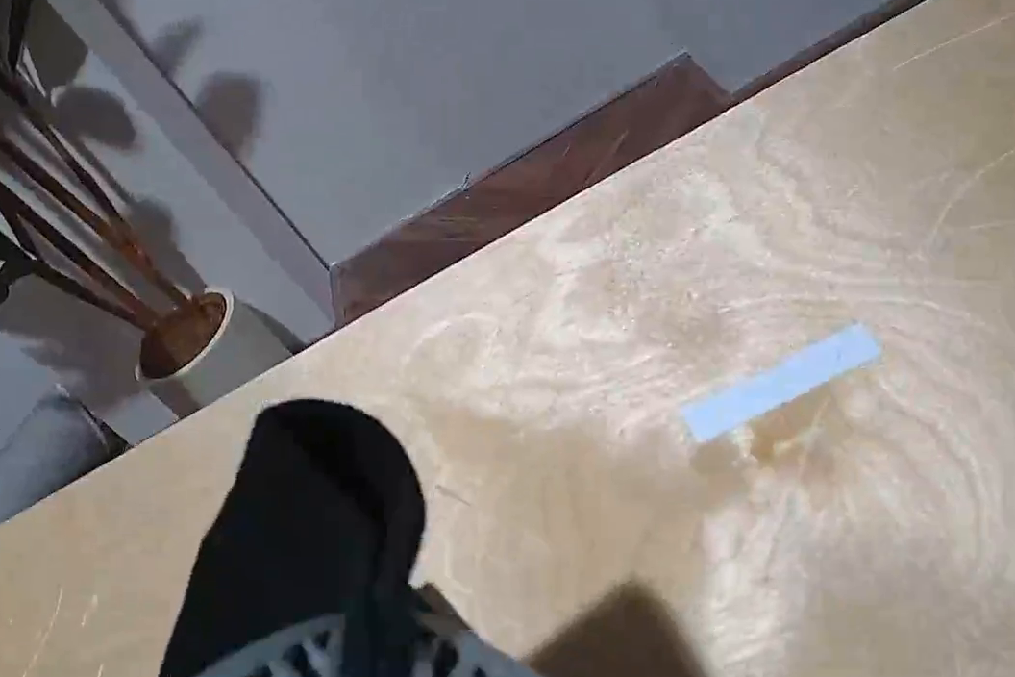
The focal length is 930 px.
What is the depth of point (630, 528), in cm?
20.1
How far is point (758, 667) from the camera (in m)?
0.166
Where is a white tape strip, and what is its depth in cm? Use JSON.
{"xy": [779, 382], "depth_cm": 20.2}
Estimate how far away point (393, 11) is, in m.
1.582
